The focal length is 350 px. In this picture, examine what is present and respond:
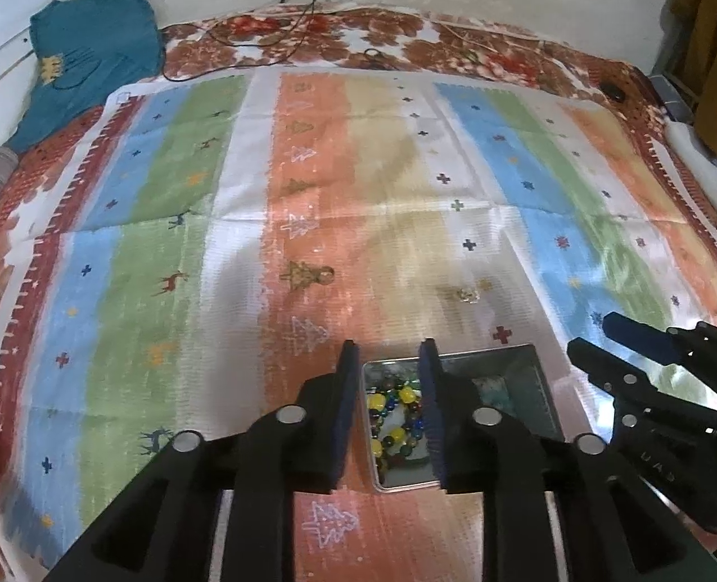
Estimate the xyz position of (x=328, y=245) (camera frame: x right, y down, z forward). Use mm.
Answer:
(-32, -49, 367)

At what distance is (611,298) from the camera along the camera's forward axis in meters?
0.355

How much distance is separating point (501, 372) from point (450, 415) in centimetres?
23.1

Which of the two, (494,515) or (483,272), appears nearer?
(494,515)

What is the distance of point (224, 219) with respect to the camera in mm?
368

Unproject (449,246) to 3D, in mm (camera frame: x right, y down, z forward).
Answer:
(102, -49, 377)

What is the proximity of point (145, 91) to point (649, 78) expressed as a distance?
1.564 m

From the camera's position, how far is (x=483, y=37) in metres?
0.714

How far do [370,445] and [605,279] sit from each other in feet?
1.237

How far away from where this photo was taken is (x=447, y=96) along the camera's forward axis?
58.5 centimetres

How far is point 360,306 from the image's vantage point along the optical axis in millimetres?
332

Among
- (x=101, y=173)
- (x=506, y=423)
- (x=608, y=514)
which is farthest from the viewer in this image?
(x=101, y=173)

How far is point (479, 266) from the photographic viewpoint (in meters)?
0.365

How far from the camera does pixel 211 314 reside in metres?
0.307

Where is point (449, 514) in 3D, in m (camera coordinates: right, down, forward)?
(0.066, 0.178, 0.223)

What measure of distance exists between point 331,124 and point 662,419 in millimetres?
528

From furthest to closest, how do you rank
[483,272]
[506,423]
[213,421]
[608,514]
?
[483,272], [213,421], [506,423], [608,514]

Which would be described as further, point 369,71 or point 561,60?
point 561,60

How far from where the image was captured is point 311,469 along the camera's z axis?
0.069 meters

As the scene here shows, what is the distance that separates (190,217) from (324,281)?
7.10 inches

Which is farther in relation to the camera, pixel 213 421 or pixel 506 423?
pixel 213 421

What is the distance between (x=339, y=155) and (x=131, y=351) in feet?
1.165

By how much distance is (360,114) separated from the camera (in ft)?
1.672
